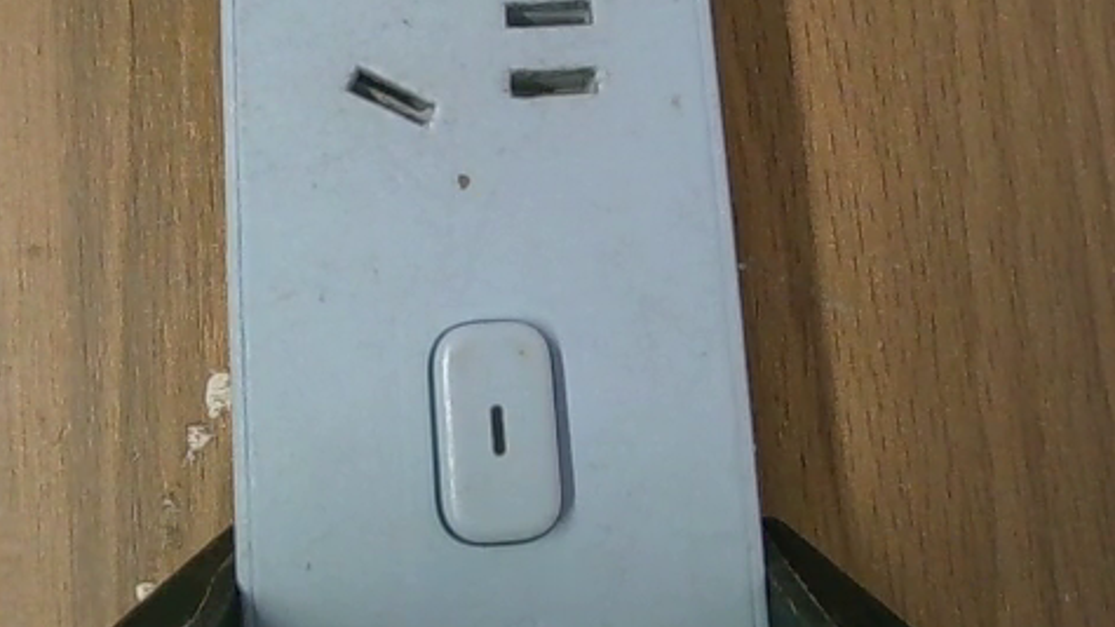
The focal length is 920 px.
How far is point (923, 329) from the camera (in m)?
0.107
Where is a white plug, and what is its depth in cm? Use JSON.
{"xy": [503, 571], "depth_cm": 7.4}
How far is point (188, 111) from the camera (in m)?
0.106
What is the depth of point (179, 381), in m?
0.102
